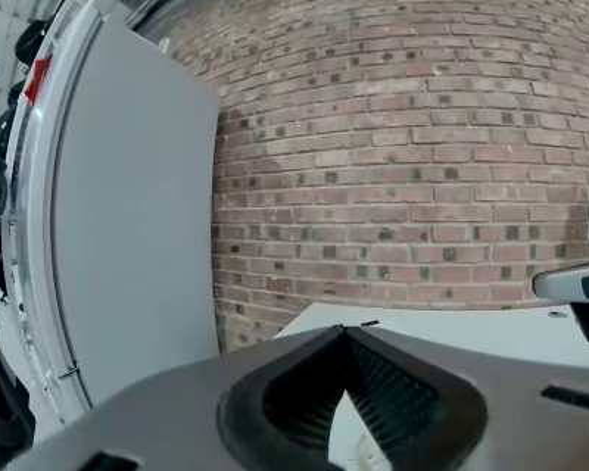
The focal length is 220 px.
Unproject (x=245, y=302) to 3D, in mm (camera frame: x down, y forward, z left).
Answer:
(248, 824, 186)

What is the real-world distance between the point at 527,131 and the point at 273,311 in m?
1.02

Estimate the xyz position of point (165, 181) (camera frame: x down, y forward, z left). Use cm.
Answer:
(-14.8, 60.7, 37.4)

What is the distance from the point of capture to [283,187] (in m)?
0.73

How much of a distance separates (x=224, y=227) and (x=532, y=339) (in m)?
0.98

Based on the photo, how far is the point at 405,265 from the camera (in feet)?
1.91

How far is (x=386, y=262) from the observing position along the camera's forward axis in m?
0.60

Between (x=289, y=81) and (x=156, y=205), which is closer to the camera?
(x=156, y=205)

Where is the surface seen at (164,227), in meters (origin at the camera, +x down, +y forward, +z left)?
(-0.019, 0.615, 0.375)

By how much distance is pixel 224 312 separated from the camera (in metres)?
0.87

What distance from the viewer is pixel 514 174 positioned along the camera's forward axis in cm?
42.5

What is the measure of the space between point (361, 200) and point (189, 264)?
1.872 feet

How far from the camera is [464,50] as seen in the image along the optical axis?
440 millimetres

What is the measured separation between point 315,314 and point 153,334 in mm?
461

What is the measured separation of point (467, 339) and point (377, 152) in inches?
21.65

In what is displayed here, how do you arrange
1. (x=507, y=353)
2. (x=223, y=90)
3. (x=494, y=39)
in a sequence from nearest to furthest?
(x=507, y=353) < (x=494, y=39) < (x=223, y=90)

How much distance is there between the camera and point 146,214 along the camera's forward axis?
0.56 m

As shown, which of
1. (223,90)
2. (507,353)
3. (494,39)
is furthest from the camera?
(223,90)

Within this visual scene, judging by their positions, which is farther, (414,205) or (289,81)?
(289,81)

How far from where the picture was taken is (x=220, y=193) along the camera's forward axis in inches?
33.37

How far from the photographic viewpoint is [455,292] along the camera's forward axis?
522 millimetres

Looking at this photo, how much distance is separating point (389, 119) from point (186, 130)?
24.89 inches
